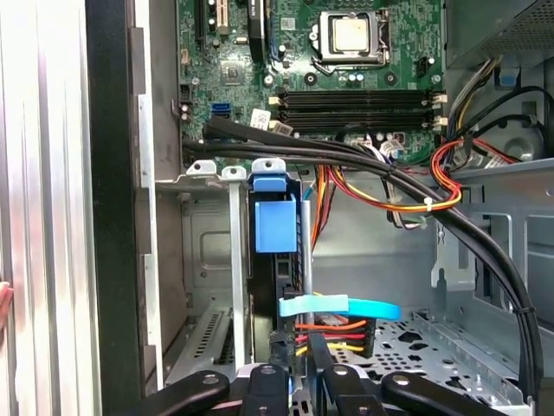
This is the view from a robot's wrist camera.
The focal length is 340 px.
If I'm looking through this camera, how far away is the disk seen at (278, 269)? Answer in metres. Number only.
0.181
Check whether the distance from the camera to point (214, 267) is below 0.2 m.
No.
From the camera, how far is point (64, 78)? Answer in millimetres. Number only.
323
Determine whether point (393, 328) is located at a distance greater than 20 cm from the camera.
Yes.
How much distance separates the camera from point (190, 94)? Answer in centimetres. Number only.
30.6
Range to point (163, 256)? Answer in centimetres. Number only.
25.5
